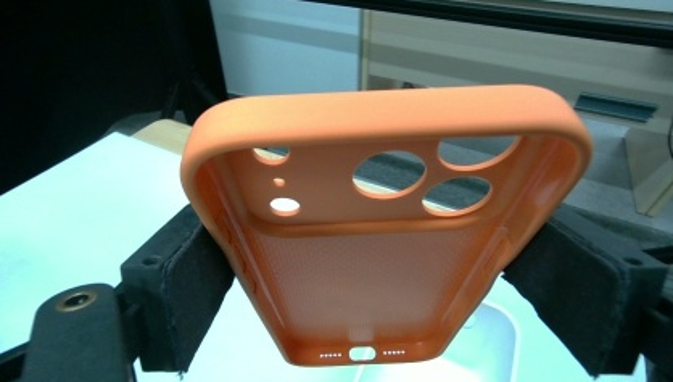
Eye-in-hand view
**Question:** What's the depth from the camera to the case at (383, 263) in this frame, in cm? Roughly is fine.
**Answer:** I'd say 10 cm.

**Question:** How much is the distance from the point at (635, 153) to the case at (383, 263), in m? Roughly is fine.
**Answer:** Roughly 1.89 m.

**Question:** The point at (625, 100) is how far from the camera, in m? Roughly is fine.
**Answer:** 1.11 m, roughly.

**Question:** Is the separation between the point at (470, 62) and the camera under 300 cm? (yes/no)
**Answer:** yes

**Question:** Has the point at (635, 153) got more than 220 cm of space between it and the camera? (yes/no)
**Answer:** no

